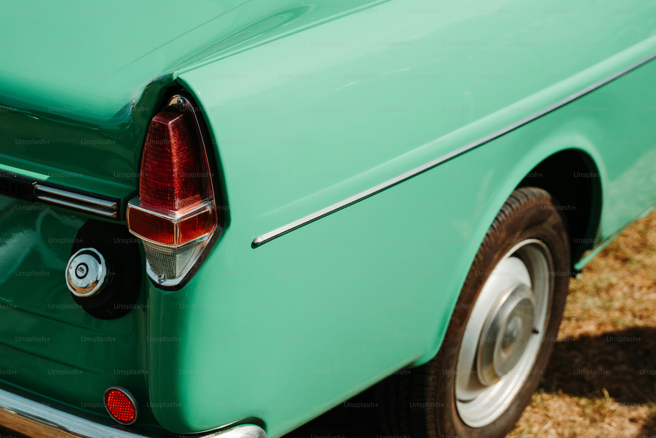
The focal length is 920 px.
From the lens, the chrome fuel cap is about 120 centimeters away.
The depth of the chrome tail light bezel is 113 centimeters.
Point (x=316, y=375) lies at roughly 131 centimeters from the camera.
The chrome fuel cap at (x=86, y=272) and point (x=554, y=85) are 82 centimeters apart.
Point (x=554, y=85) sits 154 centimeters from the camera.
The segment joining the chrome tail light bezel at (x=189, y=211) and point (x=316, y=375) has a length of 33 centimeters.
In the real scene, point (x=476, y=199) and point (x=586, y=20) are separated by 38 centimeters, point to point.
